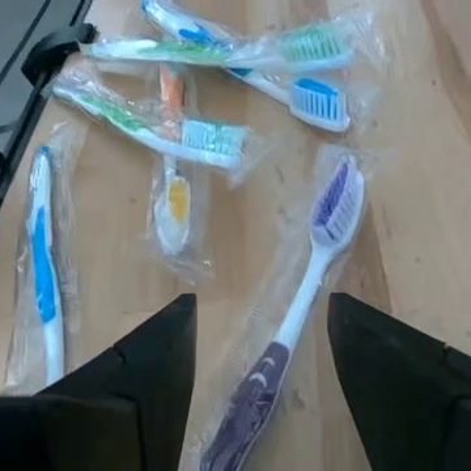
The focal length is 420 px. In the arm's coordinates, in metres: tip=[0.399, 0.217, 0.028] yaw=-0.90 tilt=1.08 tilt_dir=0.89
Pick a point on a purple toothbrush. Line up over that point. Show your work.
Purple toothbrush: at (309, 283)
Spot straight below the gripper: (288, 350)
Offset right in the picture ~ 0.009 m
Offset up in the picture ~ 0.022 m
Picture right, in the arm's axes = (cos(yaw), sin(yaw)) = (cos(-0.90), sin(-0.90)) = (0.622, -0.783)
Picture up, in the arm's axes = (-sin(yaw), cos(yaw)) = (0.783, 0.622)
Move = offset right * picture right + offset up * picture up = 0.009 * (0.622, -0.783) + 0.022 * (0.783, 0.622) = (0.023, 0.007) m
Goal = tip + move = (0.399, 0.217) + (0.023, 0.007) = (0.422, 0.224) m
Length of the move = sqrt(0.023**2 + 0.007**2) = 0.024 m
Lined up before the move (within 0.02 m)? 0.024 >= 0.02, so no
